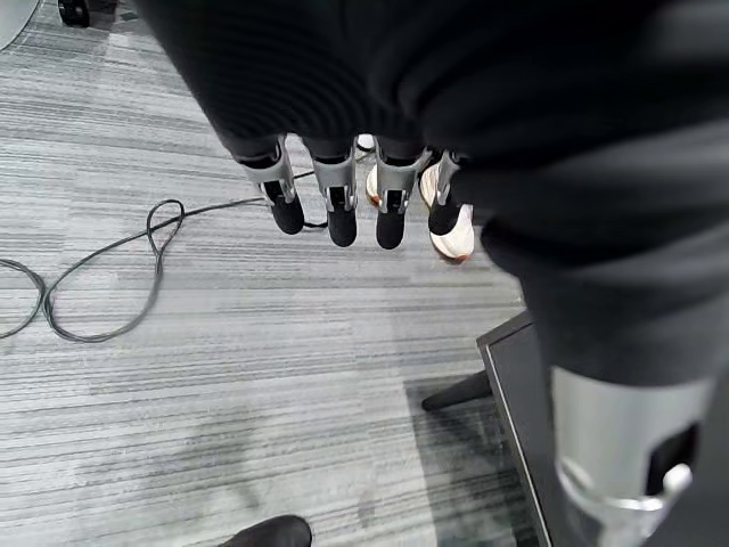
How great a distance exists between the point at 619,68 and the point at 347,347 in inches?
22.89

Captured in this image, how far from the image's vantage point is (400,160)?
0.11 meters

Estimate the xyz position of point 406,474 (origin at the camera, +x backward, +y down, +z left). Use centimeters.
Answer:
(-54.9, 27.9, -5.3)

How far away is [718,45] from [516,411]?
1.294 feet

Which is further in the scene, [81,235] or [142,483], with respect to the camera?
[81,235]

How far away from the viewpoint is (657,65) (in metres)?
0.04

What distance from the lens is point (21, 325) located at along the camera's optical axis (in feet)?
1.57

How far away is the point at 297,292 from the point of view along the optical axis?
62.3 centimetres

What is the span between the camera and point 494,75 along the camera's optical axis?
0.05 metres

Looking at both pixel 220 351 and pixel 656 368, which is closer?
pixel 656 368

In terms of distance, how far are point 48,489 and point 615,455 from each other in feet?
1.97

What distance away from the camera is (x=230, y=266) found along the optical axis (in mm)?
606

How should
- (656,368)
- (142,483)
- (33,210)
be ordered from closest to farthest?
(656,368) → (142,483) → (33,210)

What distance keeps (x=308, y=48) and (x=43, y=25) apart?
1045 mm

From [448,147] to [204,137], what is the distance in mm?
786

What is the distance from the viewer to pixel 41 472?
1.405ft

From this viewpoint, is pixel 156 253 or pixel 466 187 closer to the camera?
pixel 466 187

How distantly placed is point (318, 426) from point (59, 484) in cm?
32.2

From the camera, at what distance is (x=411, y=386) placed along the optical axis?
61.3cm

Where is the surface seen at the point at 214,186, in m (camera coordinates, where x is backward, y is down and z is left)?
(-0.666, -0.206, 0.297)

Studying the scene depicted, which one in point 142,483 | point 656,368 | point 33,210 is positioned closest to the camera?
point 656,368

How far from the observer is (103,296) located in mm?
523

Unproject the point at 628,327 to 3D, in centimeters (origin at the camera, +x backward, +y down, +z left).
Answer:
(-6.2, 0.6, -4.5)
